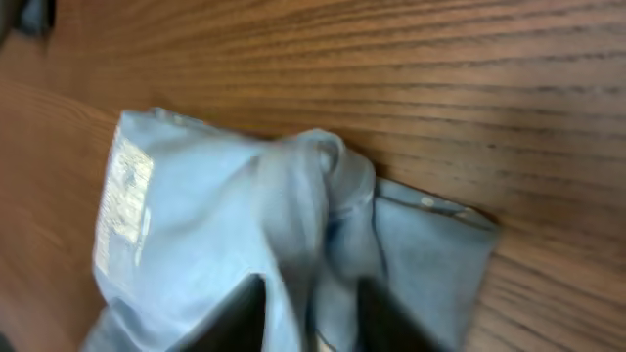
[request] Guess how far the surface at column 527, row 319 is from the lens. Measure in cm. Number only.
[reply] 11.9
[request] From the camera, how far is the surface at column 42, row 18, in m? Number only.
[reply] 0.307
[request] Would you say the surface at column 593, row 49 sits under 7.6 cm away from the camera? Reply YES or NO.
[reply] NO
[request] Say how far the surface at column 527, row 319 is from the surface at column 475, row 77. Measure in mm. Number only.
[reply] 94
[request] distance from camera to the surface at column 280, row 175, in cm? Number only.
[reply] 12.0
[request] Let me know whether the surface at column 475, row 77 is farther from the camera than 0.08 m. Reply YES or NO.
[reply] YES
